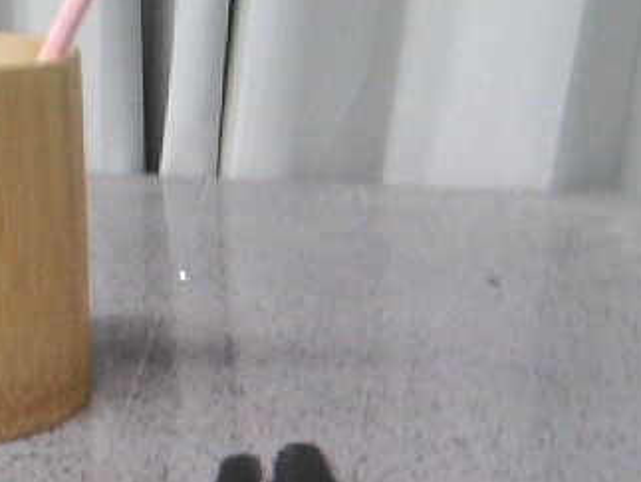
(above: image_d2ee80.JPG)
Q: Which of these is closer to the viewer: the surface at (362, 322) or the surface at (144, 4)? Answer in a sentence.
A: The closer one is the surface at (362, 322).
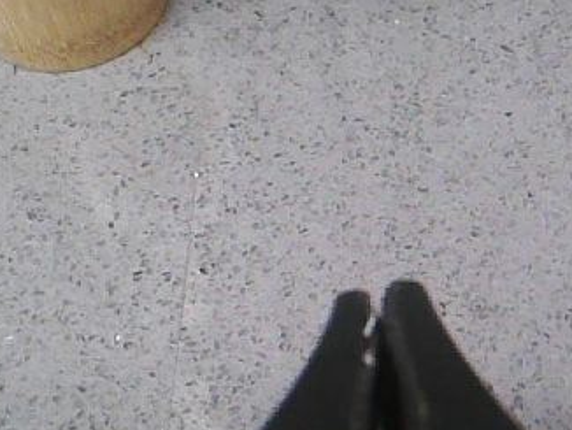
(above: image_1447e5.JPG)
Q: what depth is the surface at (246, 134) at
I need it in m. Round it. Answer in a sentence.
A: I'd say 0.33 meters.
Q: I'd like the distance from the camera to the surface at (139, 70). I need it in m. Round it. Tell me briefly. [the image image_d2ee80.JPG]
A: Somewhere near 0.68 meters.
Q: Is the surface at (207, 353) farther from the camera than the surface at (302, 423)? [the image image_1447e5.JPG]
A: yes
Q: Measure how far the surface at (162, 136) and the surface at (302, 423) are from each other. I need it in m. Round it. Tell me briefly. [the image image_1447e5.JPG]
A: approx 0.26 meters
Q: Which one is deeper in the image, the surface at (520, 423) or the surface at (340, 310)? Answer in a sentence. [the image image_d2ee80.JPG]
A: It's the surface at (340, 310).
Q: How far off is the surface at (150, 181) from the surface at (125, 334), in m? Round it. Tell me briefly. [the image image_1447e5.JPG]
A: 0.06 meters
